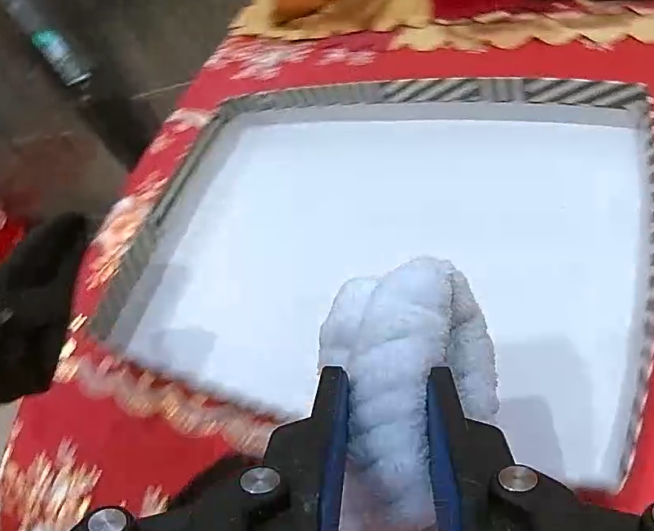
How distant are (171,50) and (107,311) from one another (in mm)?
835

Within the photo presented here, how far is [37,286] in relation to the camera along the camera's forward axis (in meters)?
0.227

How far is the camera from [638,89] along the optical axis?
240 mm

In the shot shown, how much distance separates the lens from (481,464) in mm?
81

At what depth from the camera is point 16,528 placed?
298mm

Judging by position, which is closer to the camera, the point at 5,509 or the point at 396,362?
the point at 396,362

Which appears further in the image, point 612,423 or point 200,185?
point 200,185

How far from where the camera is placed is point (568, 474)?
0.616ft

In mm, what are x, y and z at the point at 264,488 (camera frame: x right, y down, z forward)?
(-11, 36, 77)

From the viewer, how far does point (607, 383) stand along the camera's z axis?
7.92 inches

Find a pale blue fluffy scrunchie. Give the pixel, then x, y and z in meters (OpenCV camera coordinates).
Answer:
[412,322], at (0.022, 0.015, 0.127)

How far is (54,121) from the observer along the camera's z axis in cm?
121.6

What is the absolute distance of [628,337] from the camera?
20.7 centimetres

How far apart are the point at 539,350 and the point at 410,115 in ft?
0.637

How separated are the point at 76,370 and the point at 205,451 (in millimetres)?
153

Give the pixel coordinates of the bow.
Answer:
(33, 305)

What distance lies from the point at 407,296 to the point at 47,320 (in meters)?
0.188

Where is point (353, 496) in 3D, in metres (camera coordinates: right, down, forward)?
(0.006, 0.057, 0.115)

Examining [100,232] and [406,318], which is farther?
[100,232]
